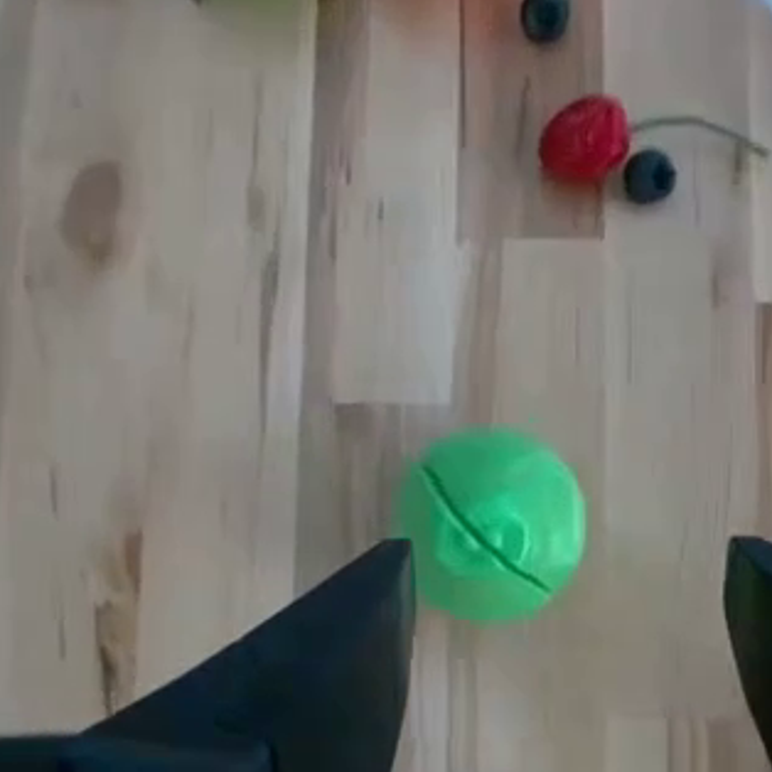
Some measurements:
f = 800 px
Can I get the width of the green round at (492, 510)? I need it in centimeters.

approximately 4.5 cm

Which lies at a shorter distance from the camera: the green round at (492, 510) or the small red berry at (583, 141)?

the green round

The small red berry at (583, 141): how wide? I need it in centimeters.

approximately 2.4 cm

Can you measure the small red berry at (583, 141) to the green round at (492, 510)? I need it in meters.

approximately 0.114 m

